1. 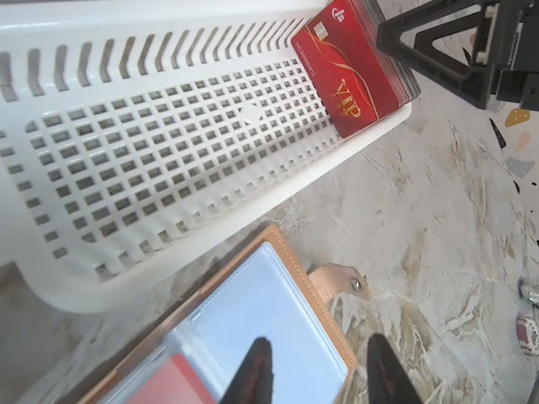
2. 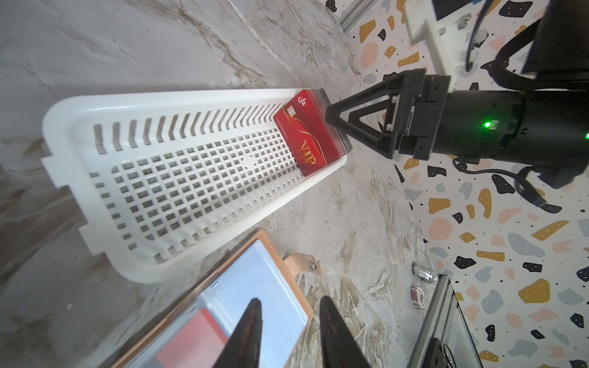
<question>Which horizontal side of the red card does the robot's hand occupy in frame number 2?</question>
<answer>Right.</answer>
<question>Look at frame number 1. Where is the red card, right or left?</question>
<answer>Left.</answer>
